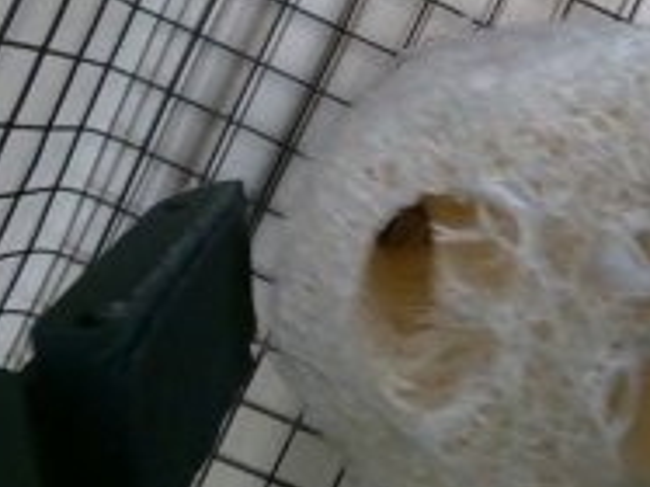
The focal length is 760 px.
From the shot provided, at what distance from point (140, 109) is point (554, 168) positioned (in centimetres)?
10.9

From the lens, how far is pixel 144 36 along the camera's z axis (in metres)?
0.156

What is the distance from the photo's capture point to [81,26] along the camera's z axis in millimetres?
157

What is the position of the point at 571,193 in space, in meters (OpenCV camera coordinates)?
(0.023, -0.005, 0.069)

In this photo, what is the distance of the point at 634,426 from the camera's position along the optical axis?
0.255 feet

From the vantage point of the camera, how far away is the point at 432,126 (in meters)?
0.071

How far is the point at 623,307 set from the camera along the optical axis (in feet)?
0.236

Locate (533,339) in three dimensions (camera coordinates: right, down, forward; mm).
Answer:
(21, 10, 76)

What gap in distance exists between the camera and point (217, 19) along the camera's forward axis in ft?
0.507

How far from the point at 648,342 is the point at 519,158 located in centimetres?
2.3

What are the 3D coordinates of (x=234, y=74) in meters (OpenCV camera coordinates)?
(-0.018, -0.034, 0.156)

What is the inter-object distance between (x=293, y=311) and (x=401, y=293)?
0.011 meters

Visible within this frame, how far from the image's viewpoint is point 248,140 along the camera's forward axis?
0.515ft

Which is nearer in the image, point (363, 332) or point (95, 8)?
point (363, 332)

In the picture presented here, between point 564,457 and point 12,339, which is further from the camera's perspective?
point 12,339

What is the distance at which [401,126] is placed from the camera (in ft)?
0.237

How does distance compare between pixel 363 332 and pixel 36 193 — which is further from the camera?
pixel 36 193

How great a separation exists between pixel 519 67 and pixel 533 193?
0.039 ft

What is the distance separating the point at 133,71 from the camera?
0.517 feet

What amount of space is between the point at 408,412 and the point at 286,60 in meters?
0.092
